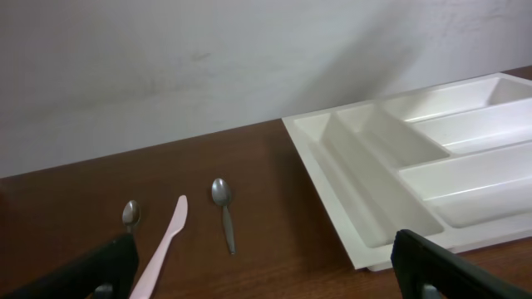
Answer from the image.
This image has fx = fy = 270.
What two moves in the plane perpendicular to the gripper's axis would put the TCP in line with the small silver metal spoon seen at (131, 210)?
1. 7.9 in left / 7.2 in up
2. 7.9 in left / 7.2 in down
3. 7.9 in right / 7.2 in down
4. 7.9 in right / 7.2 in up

2. 7.9 in left / 7.2 in down

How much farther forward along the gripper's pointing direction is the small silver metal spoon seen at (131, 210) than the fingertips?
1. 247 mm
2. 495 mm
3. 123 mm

1. 247 mm

